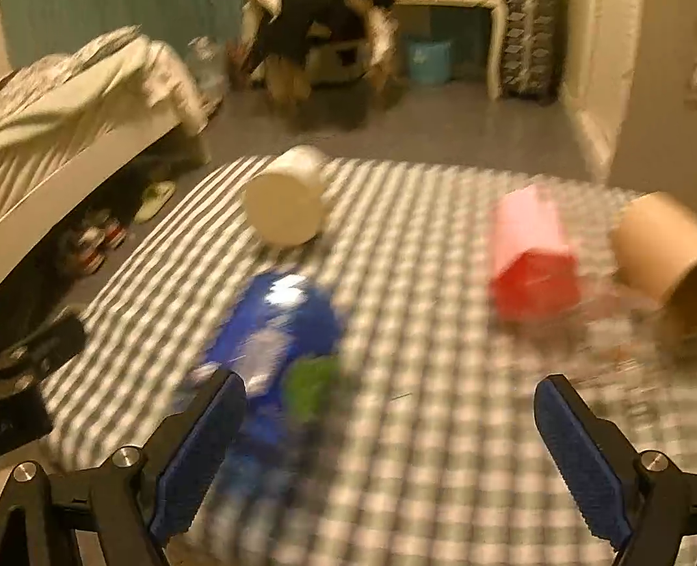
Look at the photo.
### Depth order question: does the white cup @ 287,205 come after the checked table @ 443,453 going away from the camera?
yep

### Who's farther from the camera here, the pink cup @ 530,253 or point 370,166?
point 370,166

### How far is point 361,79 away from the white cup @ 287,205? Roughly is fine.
247 cm

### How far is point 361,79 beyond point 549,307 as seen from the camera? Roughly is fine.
218 cm

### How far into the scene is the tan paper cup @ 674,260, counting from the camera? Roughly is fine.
19 cm

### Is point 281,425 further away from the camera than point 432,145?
nope

